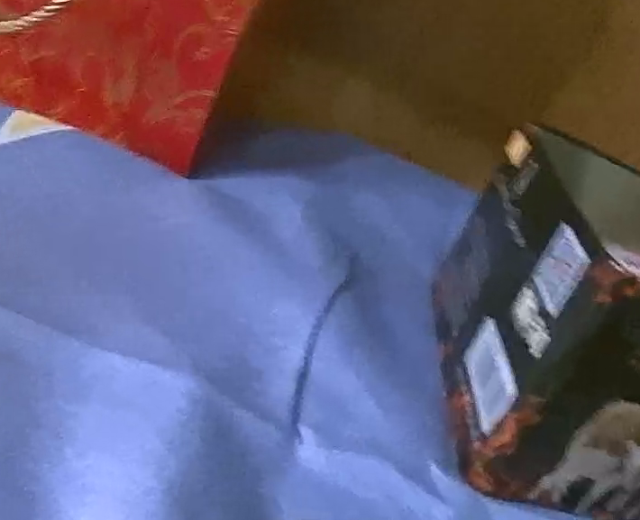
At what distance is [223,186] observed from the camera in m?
0.278

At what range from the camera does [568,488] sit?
0.607ft

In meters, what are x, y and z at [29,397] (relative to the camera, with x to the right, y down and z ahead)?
(-0.075, 0.031, 0.157)

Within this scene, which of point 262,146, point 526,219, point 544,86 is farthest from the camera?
point 544,86

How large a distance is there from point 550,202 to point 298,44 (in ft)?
0.729

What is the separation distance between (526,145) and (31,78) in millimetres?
206

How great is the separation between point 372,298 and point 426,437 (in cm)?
6.6

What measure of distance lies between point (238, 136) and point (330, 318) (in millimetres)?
141

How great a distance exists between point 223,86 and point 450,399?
154 mm

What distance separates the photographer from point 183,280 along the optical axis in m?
0.213

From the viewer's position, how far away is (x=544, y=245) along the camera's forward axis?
0.188m

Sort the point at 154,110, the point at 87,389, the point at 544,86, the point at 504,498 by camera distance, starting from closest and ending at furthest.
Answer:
the point at 87,389 → the point at 504,498 → the point at 154,110 → the point at 544,86

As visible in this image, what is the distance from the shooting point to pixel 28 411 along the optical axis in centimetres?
15.3

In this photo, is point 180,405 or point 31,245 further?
point 31,245

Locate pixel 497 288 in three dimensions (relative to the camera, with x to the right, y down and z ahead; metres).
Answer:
(0.057, 0.009, 0.211)

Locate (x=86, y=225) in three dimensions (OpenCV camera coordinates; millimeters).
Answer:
(-79, -14, 218)

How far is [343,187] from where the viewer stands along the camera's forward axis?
1.024ft

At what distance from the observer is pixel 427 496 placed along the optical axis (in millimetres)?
174

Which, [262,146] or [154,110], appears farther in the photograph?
[262,146]

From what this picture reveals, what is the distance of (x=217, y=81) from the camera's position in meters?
0.264

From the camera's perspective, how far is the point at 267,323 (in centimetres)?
21.1

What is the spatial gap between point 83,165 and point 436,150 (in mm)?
225

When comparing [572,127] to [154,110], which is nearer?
[154,110]
